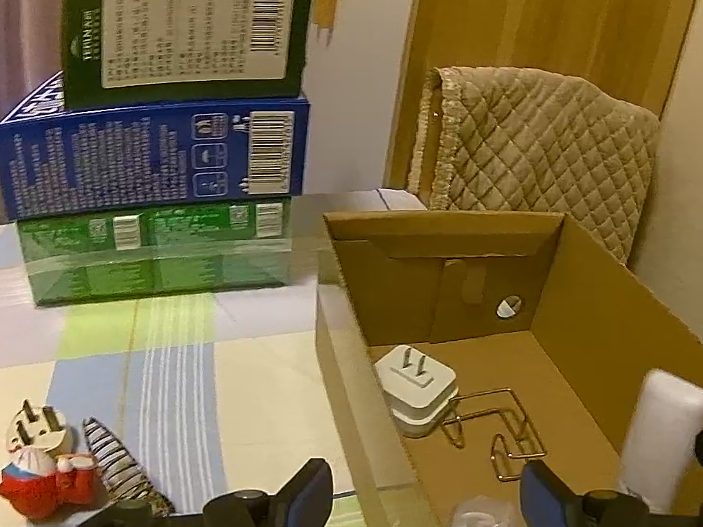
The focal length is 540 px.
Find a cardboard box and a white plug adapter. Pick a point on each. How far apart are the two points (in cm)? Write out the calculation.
Cardboard box: at (166, 152), depth ~ 38.8 cm
White plug adapter: at (419, 387), depth ~ 39.7 cm
Offset in the image plane ~ 28.1 cm
Depth offset = 39.7 - 38.8 = 0.9 cm
Total distance = sqrt(offset in the image plane**2 + depth offset**2) = sqrt(28.1**2 + 0.9**2) = 28.1 cm
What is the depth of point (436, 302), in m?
0.454
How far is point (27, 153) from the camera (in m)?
0.332
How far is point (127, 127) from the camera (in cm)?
36.0
